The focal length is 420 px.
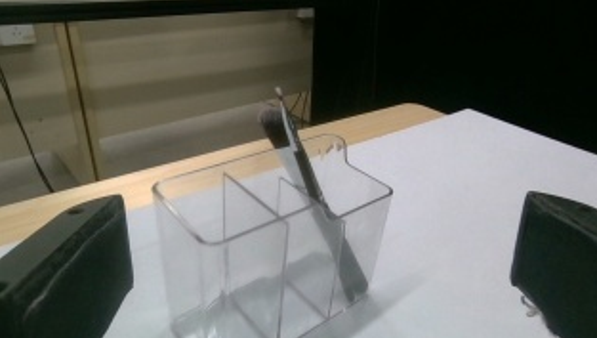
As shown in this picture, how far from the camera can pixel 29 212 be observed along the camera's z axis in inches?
14.66

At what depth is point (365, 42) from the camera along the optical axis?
4.741ft

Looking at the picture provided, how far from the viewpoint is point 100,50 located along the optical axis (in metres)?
1.293

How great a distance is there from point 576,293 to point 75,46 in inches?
56.04

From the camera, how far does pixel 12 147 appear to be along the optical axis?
1209 millimetres

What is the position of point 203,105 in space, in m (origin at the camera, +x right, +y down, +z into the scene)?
(-0.377, -0.246, 1.625)

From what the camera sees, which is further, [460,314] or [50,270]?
[460,314]

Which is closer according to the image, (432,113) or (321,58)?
(432,113)

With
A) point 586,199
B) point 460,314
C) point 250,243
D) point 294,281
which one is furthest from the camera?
point 586,199

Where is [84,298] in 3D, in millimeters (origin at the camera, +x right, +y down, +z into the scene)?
(-38, 23, 70)

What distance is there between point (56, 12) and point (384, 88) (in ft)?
3.419

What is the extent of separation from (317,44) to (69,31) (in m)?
0.758

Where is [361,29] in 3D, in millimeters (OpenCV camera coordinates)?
(209, -465, 1411)

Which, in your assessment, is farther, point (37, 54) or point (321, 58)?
point (321, 58)

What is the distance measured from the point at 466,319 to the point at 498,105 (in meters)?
0.976

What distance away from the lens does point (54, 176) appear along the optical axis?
1441mm

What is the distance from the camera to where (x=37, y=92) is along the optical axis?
120.8 cm

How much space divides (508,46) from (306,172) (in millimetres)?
1010

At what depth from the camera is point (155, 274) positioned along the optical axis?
288 mm

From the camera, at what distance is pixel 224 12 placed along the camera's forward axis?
3.574 ft

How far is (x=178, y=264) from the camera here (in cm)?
20.2

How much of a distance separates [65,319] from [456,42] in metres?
1.281

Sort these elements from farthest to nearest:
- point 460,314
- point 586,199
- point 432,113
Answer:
point 432,113
point 586,199
point 460,314
